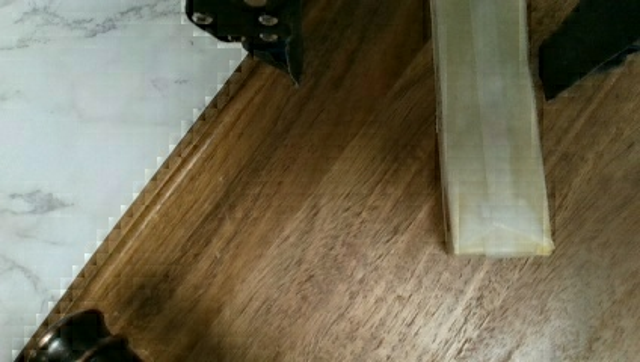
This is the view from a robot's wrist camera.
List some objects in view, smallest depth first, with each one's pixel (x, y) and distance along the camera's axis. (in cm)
shiny dark brown knob: [80, 337], 14.0 cm
translucent beige rectangular block: [495, 198], 16.2 cm

